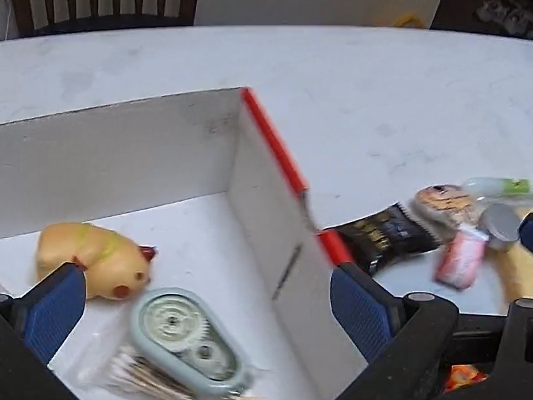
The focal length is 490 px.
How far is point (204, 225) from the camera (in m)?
0.37
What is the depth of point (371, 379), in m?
0.07
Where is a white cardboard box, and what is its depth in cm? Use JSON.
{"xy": [193, 176], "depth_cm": 36.4}
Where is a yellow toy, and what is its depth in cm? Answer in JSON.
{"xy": [113, 262], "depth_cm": 29.5}
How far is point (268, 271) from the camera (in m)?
0.33
